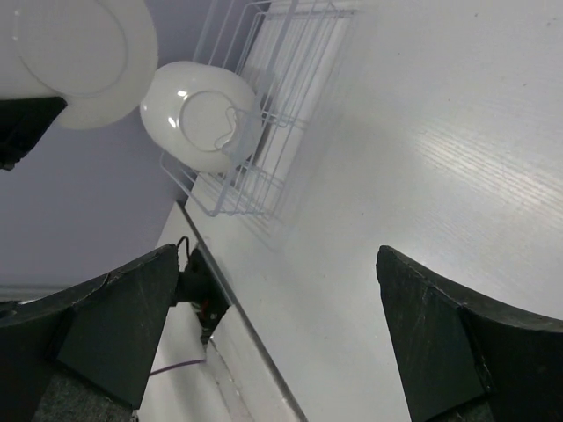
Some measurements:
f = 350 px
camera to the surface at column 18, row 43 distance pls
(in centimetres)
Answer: 34.5
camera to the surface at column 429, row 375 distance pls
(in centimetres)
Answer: 9.2
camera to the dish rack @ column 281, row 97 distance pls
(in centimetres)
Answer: 65.5
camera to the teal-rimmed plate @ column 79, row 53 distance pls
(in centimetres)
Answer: 37.7
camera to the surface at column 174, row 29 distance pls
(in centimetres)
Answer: 72.2
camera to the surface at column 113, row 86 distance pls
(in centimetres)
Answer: 41.2
